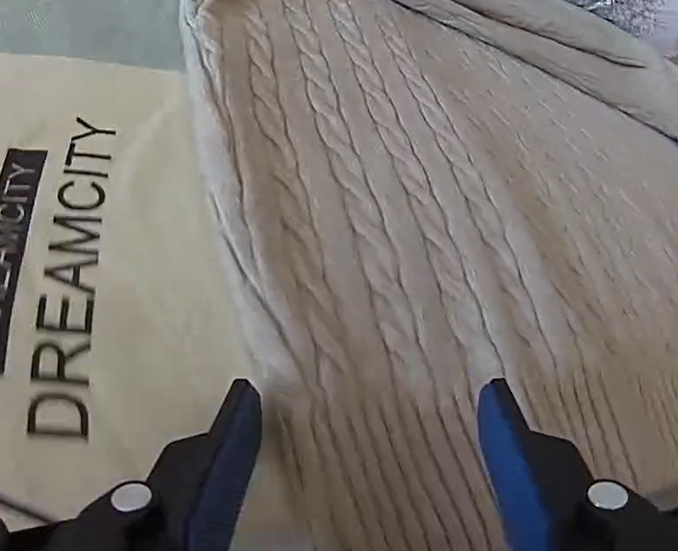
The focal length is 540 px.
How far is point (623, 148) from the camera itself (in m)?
0.303

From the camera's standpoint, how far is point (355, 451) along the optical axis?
0.392 ft

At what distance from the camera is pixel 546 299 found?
177mm

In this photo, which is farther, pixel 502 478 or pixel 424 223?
pixel 424 223

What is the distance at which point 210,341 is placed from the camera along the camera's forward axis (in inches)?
5.00

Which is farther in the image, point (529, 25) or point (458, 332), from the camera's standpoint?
point (529, 25)

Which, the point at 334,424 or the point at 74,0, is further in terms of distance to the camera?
the point at 74,0

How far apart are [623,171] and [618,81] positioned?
0.518 feet

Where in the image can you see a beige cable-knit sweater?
[445, 180]

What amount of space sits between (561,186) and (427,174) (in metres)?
0.085

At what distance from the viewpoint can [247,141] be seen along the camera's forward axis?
158 mm

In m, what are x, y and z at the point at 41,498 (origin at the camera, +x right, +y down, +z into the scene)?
(-0.060, 0.045, 0.090)

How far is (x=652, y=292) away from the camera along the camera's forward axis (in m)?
0.218

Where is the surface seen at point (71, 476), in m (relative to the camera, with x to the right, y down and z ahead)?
(-0.055, 0.041, 0.096)

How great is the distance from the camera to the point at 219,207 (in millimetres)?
142

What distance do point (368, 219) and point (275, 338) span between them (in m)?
0.054

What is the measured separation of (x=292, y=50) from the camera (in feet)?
0.660

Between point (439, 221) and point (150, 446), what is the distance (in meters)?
0.114
